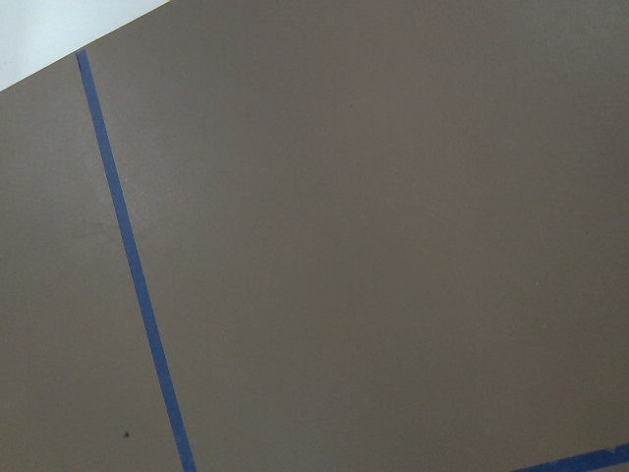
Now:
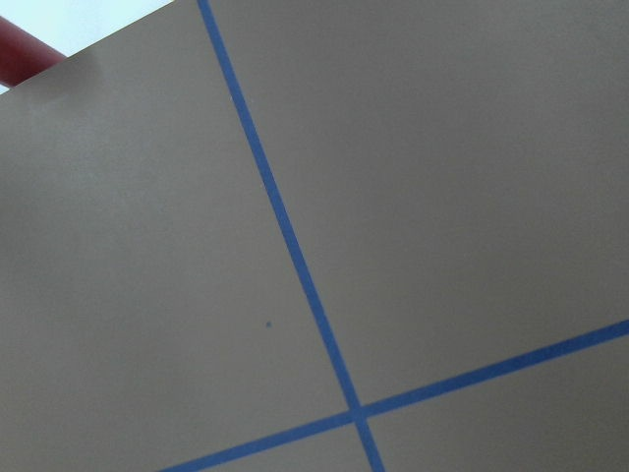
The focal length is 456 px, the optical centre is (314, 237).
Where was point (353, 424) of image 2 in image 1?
out of view
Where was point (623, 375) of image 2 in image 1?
out of view
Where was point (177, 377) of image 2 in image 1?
out of view
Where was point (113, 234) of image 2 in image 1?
out of view
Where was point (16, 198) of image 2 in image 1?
out of view
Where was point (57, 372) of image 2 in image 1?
out of view
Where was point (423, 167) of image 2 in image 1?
[306, 266]
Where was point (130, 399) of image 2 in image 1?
out of view
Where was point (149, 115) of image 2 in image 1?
[32, 184]
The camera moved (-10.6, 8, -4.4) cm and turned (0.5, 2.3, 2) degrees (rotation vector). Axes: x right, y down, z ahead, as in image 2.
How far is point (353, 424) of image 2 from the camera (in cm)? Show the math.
Same point in image 1: out of view, so can't triangulate
Depth ≈ 36.4 cm
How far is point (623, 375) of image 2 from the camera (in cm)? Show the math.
Same point in image 1: out of view, so can't triangulate
Depth ≈ 32.6 cm
